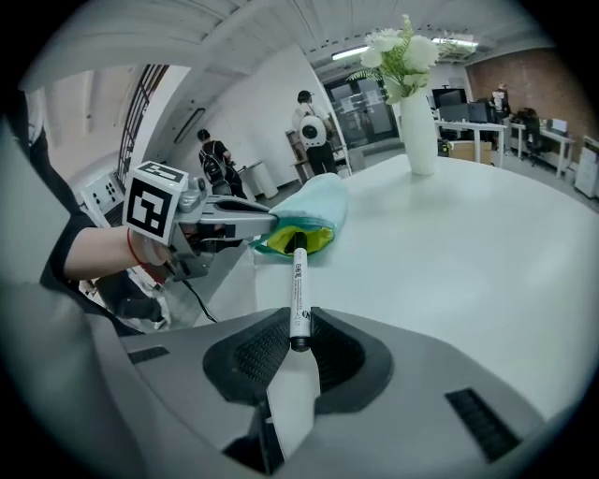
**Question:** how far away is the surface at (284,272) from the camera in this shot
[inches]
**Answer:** 8.0 in

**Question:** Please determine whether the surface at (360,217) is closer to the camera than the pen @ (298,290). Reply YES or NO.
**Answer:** NO

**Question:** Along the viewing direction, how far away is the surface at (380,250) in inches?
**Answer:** 6.3 in

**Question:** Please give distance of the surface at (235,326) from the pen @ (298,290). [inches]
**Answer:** 2.6 in

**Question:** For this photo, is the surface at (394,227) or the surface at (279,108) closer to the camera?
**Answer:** the surface at (394,227)

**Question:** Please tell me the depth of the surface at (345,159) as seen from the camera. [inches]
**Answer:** 83.9 in

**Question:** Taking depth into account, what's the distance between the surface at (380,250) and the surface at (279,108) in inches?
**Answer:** 122.9 in

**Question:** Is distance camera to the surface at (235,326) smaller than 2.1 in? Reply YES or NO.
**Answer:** NO

